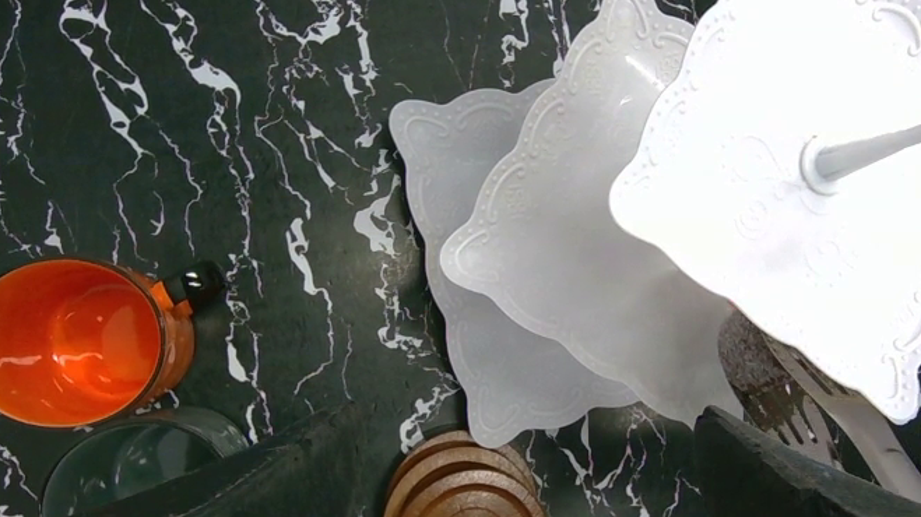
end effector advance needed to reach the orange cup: 14.7 centimeters
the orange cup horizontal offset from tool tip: Left by 27.6 centimeters
